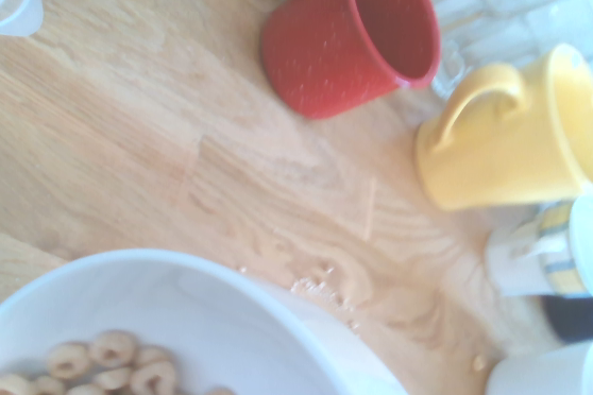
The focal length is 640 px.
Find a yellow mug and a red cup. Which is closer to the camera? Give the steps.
Yellow mug: at (508, 127), depth ≈ 42.6 cm
Red cup: at (354, 37), depth ≈ 34.0 cm
Compare the depths: 34.0 < 42.6
Answer: red cup
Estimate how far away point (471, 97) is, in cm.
42.6
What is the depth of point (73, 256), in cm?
28.8
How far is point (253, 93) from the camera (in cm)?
38.7
